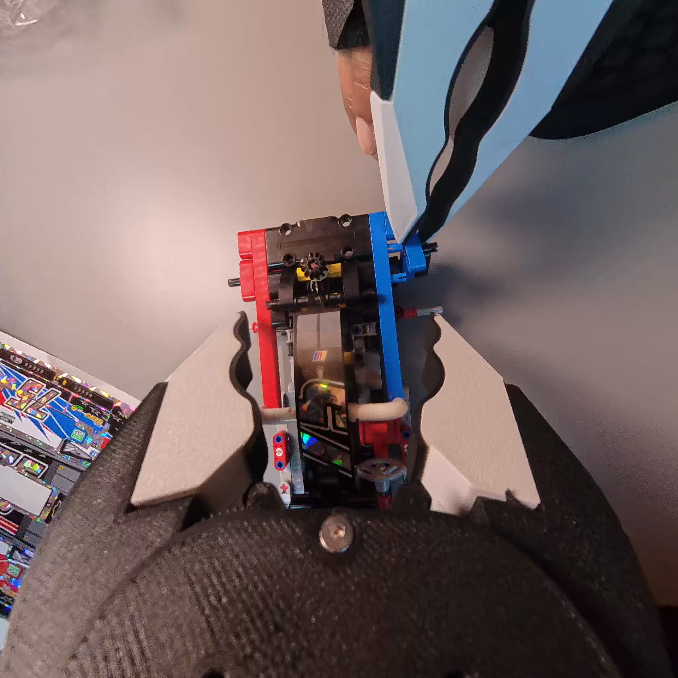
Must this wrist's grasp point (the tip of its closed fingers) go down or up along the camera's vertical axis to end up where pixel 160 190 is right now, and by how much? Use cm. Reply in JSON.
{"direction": "up", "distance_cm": 9.9}

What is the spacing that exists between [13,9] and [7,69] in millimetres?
46

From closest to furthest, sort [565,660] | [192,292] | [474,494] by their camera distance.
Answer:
[565,660], [474,494], [192,292]

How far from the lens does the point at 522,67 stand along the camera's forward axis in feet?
0.287

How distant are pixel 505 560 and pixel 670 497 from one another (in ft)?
0.698

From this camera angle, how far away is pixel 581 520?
0.183 feet

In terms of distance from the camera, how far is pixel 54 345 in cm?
22.8

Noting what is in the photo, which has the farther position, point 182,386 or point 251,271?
point 251,271

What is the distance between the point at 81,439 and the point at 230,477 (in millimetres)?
238

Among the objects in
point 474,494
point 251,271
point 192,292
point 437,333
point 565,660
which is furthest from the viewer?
point 192,292

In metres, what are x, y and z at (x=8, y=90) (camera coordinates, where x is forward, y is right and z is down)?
(0.238, -0.277, -0.208)

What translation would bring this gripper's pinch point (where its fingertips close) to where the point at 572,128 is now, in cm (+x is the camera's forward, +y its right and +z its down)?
(1.8, 14.0, -11.2)

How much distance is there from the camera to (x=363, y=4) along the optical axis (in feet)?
0.240

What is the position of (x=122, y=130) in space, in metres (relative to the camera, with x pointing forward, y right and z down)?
(0.223, -0.169, -0.163)

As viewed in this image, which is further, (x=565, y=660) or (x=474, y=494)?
(x=474, y=494)

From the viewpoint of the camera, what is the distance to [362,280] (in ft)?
0.494

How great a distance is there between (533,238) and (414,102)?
136mm

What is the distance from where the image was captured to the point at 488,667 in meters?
0.037

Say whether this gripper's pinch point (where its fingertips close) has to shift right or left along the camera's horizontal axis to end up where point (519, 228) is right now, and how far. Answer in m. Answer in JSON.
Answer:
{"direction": "right", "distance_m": 0.115}

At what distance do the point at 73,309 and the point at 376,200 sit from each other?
25.0cm

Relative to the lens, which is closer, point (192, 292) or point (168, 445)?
point (168, 445)

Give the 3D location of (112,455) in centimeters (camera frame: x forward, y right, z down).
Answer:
(6.7, -5.3, 2.7)

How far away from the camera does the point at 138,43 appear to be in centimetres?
22.2

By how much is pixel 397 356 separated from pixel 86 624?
12.8cm

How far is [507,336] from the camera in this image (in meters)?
0.181

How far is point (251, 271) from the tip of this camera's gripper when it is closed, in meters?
0.053

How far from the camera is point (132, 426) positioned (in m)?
0.074
